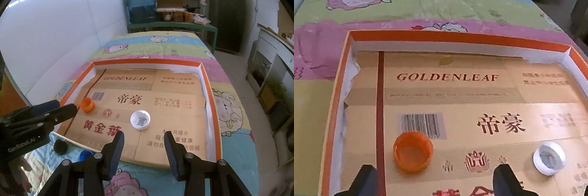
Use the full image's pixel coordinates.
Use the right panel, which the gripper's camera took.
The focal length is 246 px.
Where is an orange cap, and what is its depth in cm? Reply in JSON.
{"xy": [412, 151], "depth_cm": 18.9}
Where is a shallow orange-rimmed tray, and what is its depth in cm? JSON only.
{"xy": [333, 129], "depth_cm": 17.6}
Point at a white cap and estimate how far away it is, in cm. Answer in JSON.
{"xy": [548, 157], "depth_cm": 20.0}
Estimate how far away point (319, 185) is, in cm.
13.3
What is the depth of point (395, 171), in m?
0.183
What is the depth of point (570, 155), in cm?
21.6
